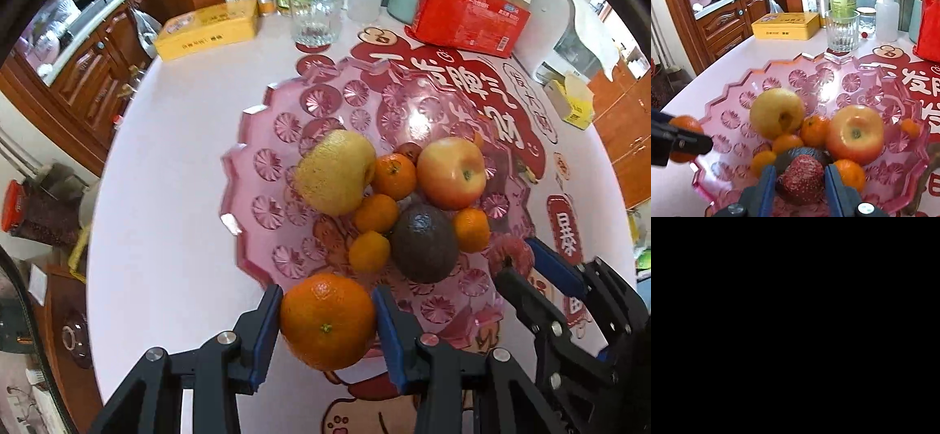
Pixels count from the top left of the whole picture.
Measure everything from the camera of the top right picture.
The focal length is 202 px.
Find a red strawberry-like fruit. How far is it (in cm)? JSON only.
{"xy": [802, 177], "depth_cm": 11.3}
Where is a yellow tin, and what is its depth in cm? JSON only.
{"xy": [786, 25], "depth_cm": 51.3}
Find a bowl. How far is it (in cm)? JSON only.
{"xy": [720, 174], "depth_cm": 20.5}
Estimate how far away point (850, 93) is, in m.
0.29
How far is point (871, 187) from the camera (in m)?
0.19
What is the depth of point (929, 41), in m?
0.36
